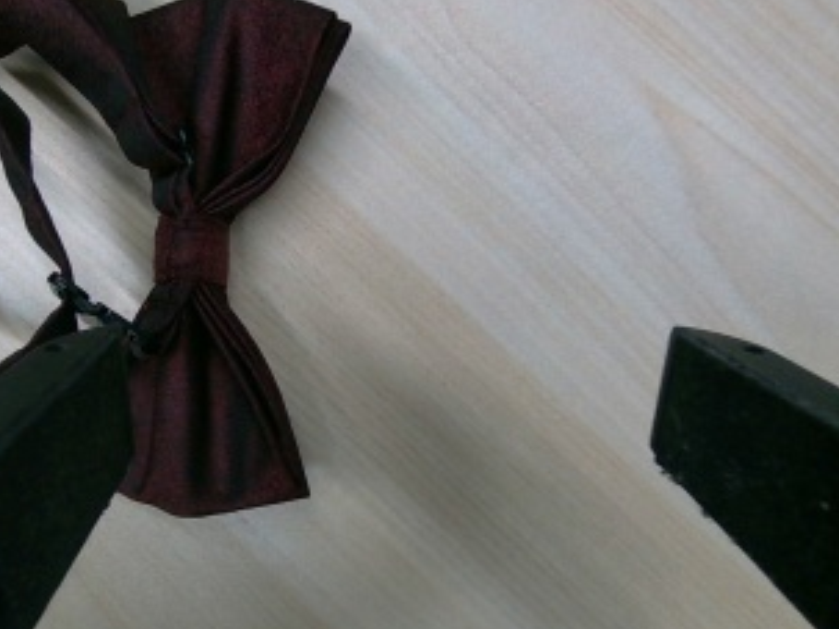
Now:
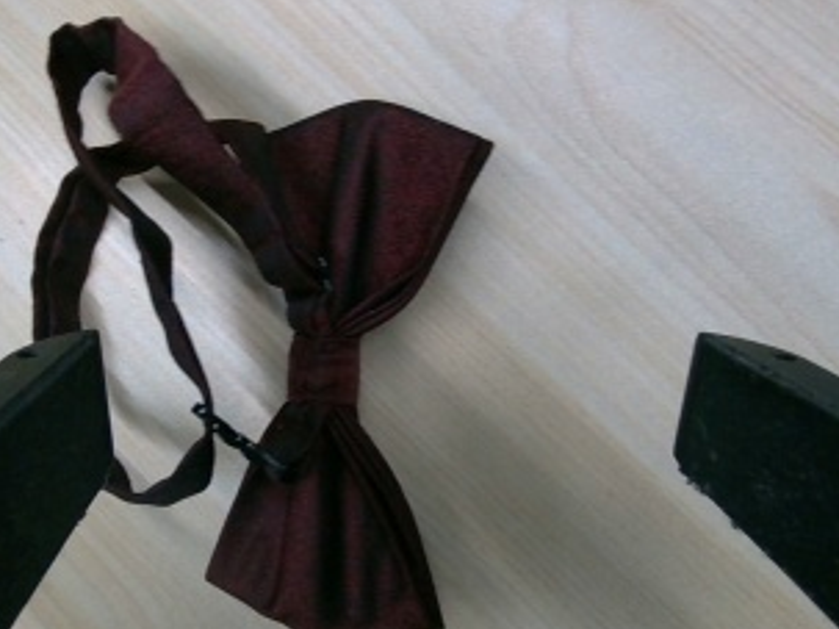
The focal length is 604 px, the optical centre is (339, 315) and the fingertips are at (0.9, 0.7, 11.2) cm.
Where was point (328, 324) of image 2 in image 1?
[192, 201]
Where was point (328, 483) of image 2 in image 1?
[195, 361]
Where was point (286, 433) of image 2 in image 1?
[151, 312]
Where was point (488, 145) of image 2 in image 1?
[346, 26]
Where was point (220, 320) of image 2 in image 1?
[88, 212]
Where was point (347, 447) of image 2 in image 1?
[212, 323]
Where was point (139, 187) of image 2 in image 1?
[0, 72]
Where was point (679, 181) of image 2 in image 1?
[527, 77]
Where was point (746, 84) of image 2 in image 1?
out of view
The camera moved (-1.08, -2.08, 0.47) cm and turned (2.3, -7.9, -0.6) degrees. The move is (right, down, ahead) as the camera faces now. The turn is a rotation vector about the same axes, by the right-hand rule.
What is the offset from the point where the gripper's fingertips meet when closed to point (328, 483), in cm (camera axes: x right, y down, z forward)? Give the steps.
Same point in image 1: (195, 361)
Lens distortion: small
Corrected for the turn = (195, 361) rotated by (-2.3, 7.9, 0.6) degrees = (280, 383)
Shift in y = 383 - 483 = -100 px
Pixels from centre = 383 - 315 = 68 px
Depth = (focal length * move down - pixels from centre * move ahead) / shift = (604 * (-2.08) - 68 * 0.47) / (-100) = (-1256.32 - 31.96) / (-100) = -1288.28 / (-100) = 12.9 cm
Right of the camera = (x - centre x) * depth / focal length = (328 - 339) * 12.9 / 604 = -0.2 cm
Down from the camera = (y - centre y) * depth / focal length = (483 - 315) * 12.9 / 604 = 3.6 cm
From the fingertips = (right, down, depth) - fingertips = (-0.2, 3.6, 12.9) - (0.9, 0.7, 11.2) = (-1.1, 2.9, 1.7) cm
Would closing now pinch that exact spot? no
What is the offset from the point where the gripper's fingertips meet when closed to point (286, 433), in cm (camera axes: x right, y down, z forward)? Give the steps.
Same point in image 1: (151, 312)
Lens distortion: small
Corrected for the turn = (151, 312) rotated by (-2.3, 7.9, 0.6) degrees = (239, 335)
Shift in y = 335 - 433 = -98 px
Pixels from centre = 335 - 315 = 20 px
Depth = (focal length * move down - pixels from centre * move ahead) / shift = (604 * (-2.08) - 20 * 0.47) / (-98) = (-1256.32 - 9.4) / (-98) = -1265.72 / (-98) = 12.9 cm
Right of the camera = (x - centre x) * depth / focal length = (286 - 339) * 12.9 / 604 = -1.1 cm
Down from the camera = (y - centre y) * depth / focal length = (433 - 315) * 12.9 / 604 = 2.5 cm
From the fingertips = (right, down, depth) - fingertips = (-1.1, 2.5, 12.9) - (0.9, 0.7, 11.2) = (-2.0, 1.8, 1.7) cm
Would closing now pinch that exact spot? no
